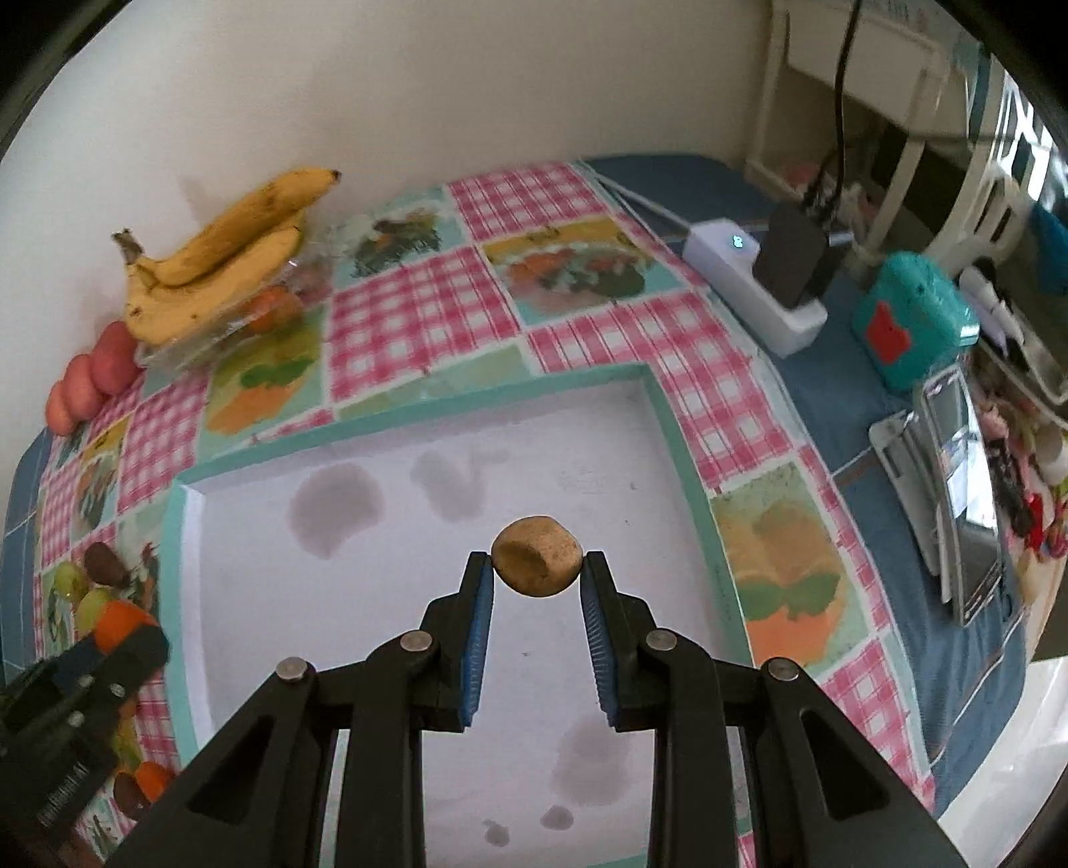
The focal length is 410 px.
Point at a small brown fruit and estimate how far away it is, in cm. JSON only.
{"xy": [536, 555], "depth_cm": 11.1}
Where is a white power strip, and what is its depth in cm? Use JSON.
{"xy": [755, 284], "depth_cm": 22.5}
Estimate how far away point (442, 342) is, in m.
0.239
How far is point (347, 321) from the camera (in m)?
0.262
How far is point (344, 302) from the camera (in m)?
0.277
